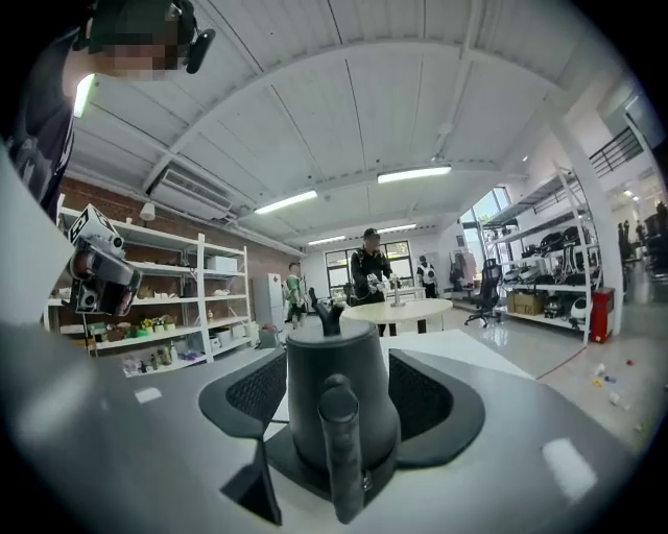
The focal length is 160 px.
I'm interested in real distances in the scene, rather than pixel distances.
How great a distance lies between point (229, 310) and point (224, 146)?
9.603 ft

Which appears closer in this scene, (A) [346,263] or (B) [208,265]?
(B) [208,265]

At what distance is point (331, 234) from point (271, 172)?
2944 mm

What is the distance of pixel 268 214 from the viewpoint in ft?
10.957

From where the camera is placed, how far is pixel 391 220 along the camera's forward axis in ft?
13.278

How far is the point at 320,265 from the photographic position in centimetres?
532.0

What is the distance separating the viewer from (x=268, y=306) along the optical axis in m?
3.615

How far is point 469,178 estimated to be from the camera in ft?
7.823

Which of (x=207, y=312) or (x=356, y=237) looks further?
(x=356, y=237)

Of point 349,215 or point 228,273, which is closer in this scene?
point 228,273

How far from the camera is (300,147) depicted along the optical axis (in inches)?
69.07

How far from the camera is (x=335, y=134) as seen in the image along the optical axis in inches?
63.01

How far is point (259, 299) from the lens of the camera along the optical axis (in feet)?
12.123

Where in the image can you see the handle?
(340, 447)

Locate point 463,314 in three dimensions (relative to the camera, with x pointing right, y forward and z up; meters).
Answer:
(2.901, 2.913, -0.937)

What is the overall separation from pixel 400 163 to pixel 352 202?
138.2 cm

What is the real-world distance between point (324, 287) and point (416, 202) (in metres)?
3.709

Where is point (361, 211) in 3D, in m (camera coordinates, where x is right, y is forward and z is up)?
(0.675, 3.797, 1.555)
